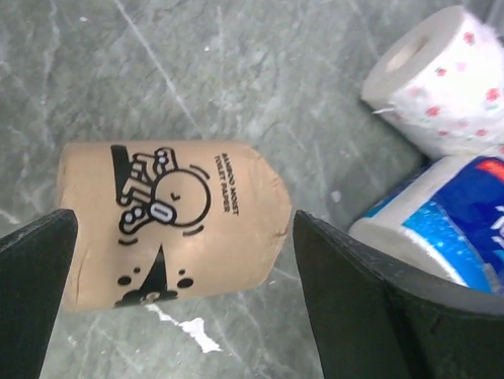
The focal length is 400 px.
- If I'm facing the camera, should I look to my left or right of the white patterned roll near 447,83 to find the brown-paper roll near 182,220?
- Right.
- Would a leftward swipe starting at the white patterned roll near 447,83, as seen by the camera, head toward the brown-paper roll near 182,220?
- Yes.
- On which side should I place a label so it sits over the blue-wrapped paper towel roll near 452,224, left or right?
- Right.
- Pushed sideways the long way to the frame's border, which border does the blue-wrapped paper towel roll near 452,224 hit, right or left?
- Left.
